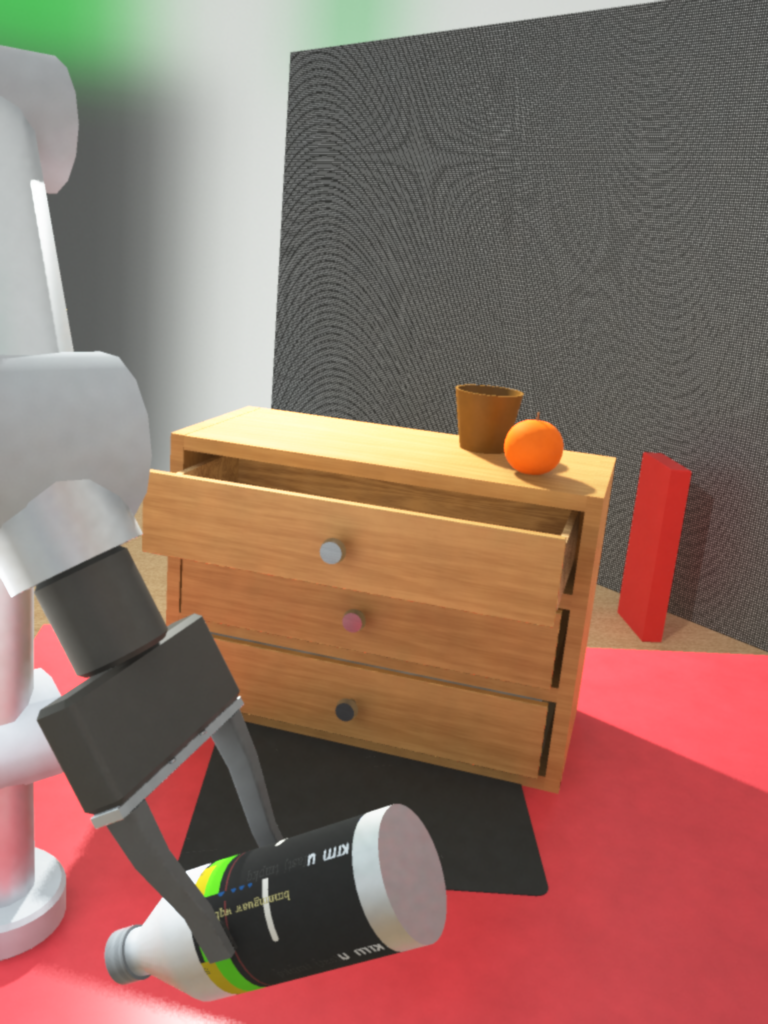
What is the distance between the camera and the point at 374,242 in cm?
549.1

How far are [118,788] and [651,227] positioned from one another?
409.5cm

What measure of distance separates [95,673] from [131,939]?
0.556ft

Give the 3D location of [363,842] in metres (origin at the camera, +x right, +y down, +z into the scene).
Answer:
(-0.010, 0.163, 0.480)

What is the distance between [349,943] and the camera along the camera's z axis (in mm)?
475

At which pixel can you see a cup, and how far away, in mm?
(486, 416), 1199 mm

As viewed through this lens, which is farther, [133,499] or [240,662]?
[240,662]

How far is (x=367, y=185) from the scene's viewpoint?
5.482 metres

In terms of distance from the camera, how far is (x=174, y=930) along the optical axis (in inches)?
20.14

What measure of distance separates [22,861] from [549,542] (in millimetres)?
563

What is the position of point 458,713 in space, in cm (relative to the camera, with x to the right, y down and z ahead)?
(8.8, 23.9, 114.8)

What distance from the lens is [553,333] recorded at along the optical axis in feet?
15.036

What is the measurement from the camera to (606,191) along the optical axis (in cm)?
426.7

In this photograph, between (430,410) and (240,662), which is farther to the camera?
(430,410)

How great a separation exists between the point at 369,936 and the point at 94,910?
51.9 cm

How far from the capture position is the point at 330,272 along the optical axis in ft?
19.125

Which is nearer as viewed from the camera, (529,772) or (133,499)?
(133,499)

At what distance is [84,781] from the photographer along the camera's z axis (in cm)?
45.7
